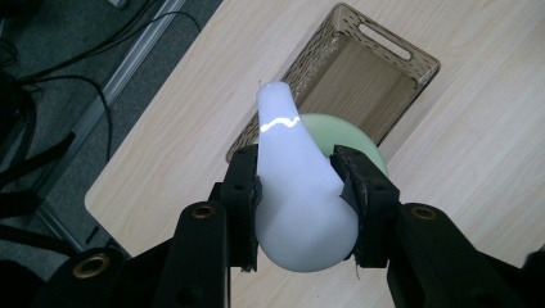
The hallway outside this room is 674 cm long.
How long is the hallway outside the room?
The hallway is 674 cm long.
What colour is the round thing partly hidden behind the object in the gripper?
It is pale green.
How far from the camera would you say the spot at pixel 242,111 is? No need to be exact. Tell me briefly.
Estimated at 18 inches.
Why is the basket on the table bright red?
The basket isn't red; it's a brownish tan.
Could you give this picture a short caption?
Gripper holding a glossy white object above a table
